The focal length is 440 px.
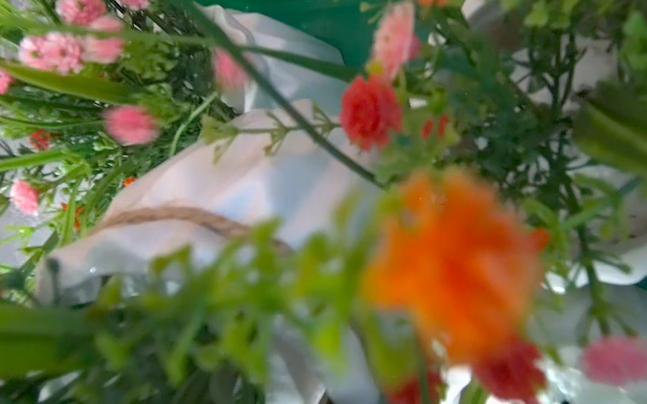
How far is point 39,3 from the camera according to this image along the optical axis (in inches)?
5.27

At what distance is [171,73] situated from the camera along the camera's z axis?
12.8cm

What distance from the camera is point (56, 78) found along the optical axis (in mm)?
118

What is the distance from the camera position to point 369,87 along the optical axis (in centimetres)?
5.7

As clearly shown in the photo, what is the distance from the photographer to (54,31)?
0.112m

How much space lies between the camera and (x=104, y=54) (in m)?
0.110

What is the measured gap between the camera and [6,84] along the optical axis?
0.129m

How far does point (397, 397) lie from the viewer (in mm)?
76

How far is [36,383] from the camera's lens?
9.2 cm
